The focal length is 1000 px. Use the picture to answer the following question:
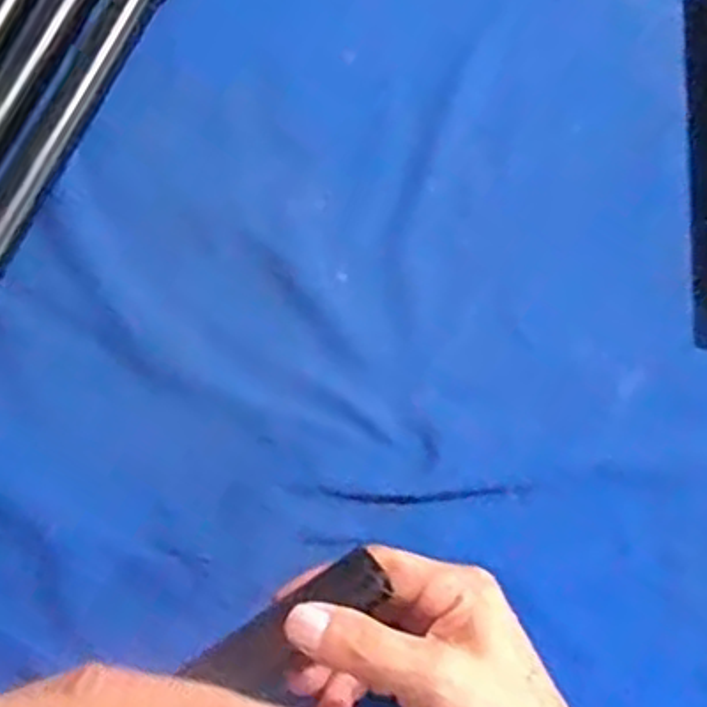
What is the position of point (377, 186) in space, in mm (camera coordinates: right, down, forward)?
(13, -89, 551)

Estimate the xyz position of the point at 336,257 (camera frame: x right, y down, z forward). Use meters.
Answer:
(-0.009, -0.050, 0.535)

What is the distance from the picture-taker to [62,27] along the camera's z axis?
591mm

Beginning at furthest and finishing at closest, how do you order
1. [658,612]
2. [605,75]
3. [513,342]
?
[605,75] → [513,342] → [658,612]

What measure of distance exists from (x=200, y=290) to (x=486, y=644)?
0.24m

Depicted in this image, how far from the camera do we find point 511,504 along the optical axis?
0.49 m

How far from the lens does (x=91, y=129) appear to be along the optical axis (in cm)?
56.7

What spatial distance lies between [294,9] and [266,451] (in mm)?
269

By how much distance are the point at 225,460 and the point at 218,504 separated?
0.90 inches

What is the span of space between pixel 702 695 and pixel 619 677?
0.04 metres

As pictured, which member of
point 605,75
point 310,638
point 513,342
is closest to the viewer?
point 310,638

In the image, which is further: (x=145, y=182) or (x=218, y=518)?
(x=145, y=182)

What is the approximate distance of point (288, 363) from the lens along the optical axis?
514 millimetres

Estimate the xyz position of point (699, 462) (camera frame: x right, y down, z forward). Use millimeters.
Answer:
(170, 54, 489)

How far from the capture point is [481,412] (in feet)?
1.65

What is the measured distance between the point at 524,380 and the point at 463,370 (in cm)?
3.1

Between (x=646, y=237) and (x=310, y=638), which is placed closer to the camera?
(x=310, y=638)

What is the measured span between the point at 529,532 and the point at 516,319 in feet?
0.37

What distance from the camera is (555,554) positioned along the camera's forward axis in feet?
1.58

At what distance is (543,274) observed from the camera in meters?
0.53

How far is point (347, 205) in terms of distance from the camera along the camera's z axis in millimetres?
546

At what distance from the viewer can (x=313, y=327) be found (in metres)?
0.52
